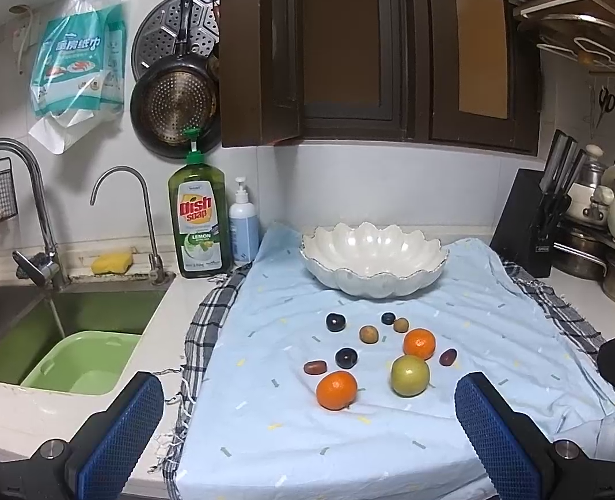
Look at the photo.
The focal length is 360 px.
The camera's distance to the green basin at x=83, y=363 comes out to 68.3 cm.
In this image, the depth of the light blue cloth at x=371, y=458 is roughly 29.4 cm.
Looking through the camera, the sink at x=26, y=326 is about 58.5 cm away.
